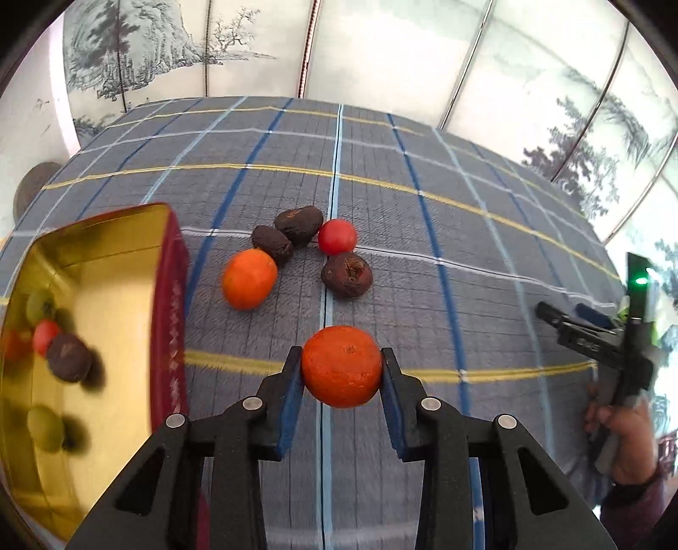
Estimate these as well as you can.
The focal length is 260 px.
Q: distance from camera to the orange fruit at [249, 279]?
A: 5.8 inches
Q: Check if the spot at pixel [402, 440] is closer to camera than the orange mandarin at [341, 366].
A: yes
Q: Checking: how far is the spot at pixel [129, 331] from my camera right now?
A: 5.6 inches
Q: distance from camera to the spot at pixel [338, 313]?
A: 7.2 inches
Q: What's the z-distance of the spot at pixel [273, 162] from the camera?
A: 10.9 inches
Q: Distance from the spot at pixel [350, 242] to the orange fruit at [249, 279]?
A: 3.3 inches
